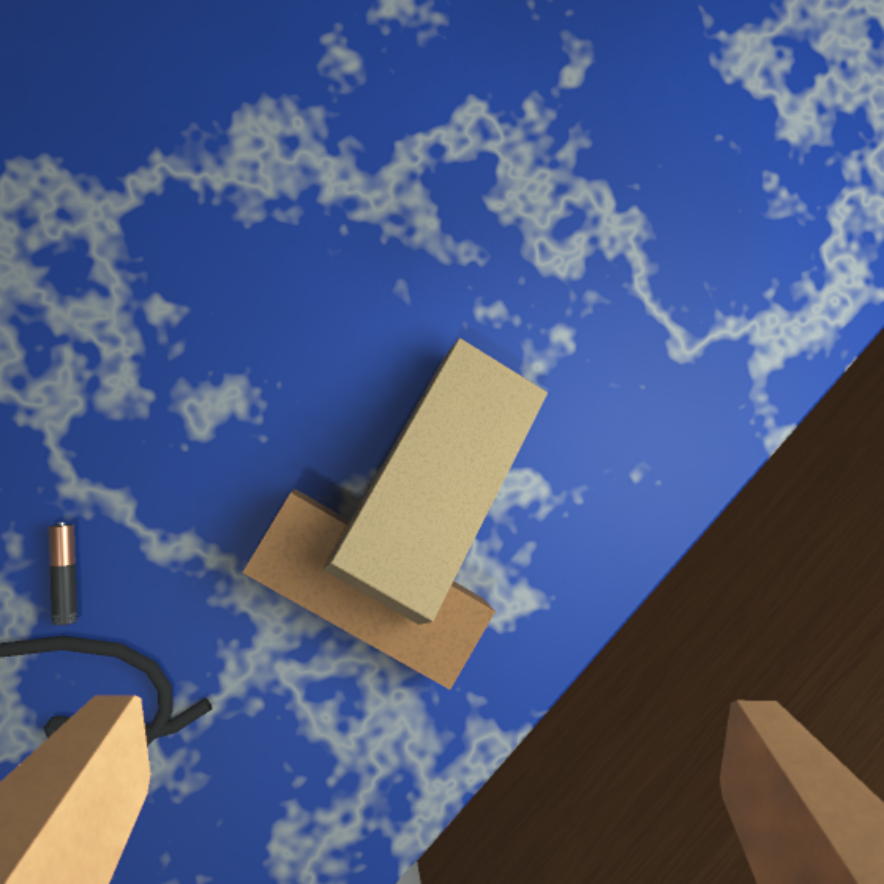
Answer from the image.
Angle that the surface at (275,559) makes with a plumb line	90°
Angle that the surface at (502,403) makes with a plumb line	72°
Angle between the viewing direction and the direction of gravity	7°
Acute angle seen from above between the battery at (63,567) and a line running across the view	88°
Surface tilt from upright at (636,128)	90°
